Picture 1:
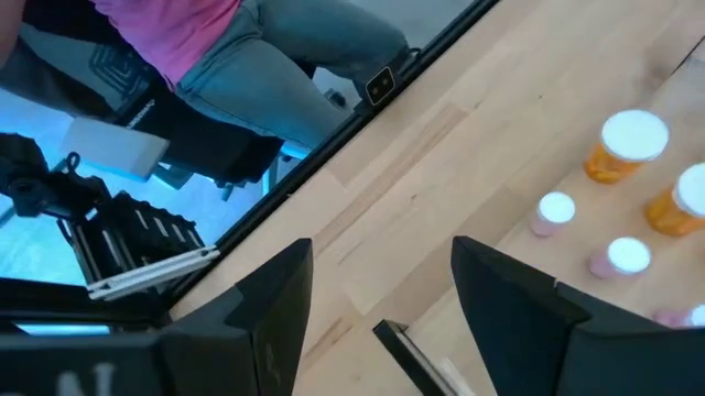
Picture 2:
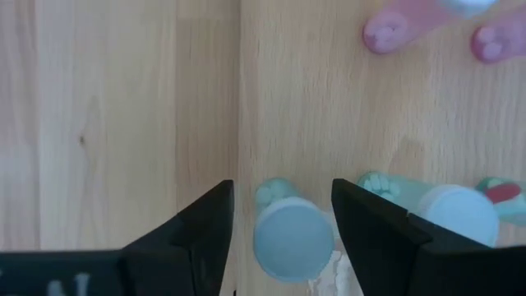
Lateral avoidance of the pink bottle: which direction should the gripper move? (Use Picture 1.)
left

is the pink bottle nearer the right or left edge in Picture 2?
right

